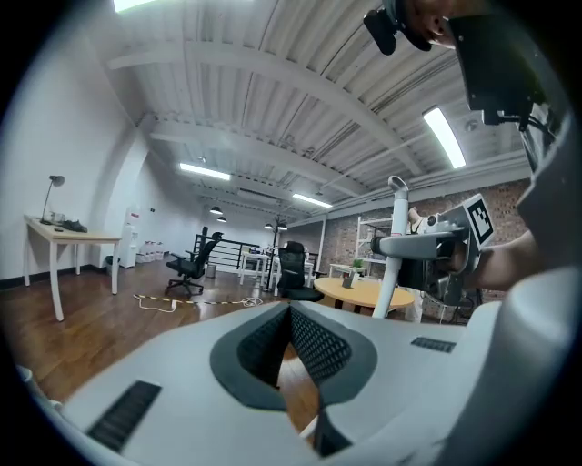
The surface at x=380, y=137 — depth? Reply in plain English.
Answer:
Looking through the camera, the surface at x=380, y=137 is about 1.75 meters away.
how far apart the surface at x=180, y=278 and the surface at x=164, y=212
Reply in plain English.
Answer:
Straight-line distance, the surface at x=180, y=278 to the surface at x=164, y=212: 2.74 meters.
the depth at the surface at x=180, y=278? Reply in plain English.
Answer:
Relative to the camera, the surface at x=180, y=278 sits at a depth of 2.68 meters.
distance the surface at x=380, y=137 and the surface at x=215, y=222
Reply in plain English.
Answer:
The surface at x=380, y=137 and the surface at x=215, y=222 sit about 6.79 meters from each other.
